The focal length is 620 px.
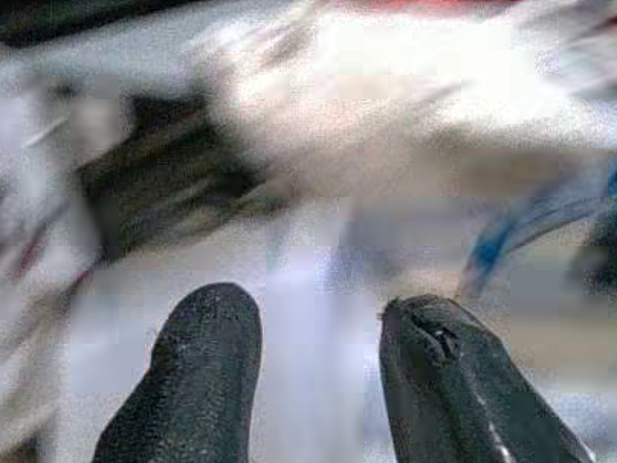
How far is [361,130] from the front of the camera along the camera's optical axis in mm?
592

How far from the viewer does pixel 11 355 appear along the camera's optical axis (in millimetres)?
801

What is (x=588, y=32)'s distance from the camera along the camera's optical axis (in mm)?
622

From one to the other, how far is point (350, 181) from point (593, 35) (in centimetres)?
27.1

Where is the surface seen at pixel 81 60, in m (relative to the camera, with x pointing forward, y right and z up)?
(0.907, -0.334, 0.251)

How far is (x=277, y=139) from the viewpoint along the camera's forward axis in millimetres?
618

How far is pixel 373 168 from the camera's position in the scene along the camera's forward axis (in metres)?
0.589

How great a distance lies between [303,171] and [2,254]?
389 mm

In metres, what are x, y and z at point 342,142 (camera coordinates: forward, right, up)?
(0.593, 0.032, 0.082)

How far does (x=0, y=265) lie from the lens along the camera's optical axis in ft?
2.388

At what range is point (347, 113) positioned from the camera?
0.607 meters

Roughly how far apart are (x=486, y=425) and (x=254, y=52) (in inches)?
26.09

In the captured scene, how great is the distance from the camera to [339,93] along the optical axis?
0.624 meters

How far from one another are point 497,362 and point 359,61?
0.600 m

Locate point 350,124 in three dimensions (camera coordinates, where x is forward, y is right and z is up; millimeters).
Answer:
(599, 39, 100)

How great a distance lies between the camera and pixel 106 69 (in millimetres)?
836

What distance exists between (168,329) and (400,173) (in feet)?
1.722
